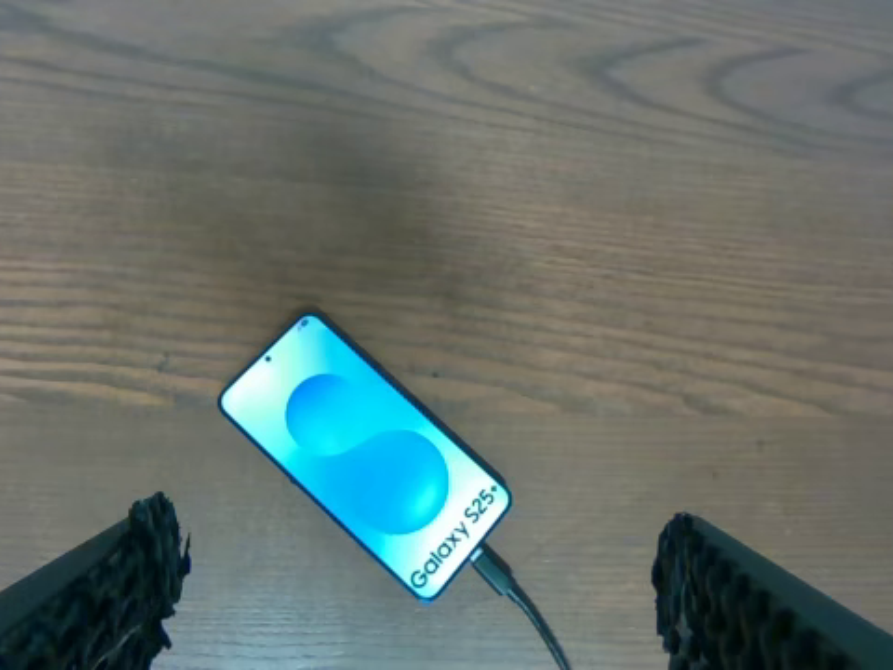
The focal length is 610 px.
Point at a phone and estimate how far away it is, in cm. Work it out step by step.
Location: (363, 447)
Endpoints: (262, 354), (473, 551)
Size in pixels = sqrt((473 - 262)^2 + (551 - 354)^2) = 289 px
Physical size ≈ 15.5 cm
Distance = focal length * physical size / size in pixels = 610 * 15.5 / 289 = 32.7 cm
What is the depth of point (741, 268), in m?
0.403
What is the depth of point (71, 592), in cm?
7.3
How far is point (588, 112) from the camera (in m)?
0.421
